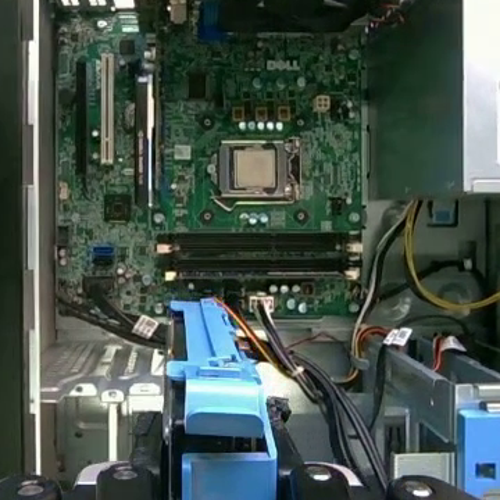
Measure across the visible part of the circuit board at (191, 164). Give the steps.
Physical size: about 24.2 cm
Edges: (58, 162), (361, 168)
Size in the image = sqrt((361 - 58)^2 + (168 - 162)^2) = 303 px
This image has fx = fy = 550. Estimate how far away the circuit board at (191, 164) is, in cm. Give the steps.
Depth = focal length * physical size / size in the image = 550 * 24.2 / 303 = 43.9 cm
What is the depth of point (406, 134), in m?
0.378
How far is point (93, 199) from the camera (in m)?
0.438
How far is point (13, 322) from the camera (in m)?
0.282
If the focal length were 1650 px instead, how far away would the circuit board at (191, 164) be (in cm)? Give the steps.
Depth = focal length * physical size / size in the image = 1650 * 24.2 / 303 = 131.8 cm
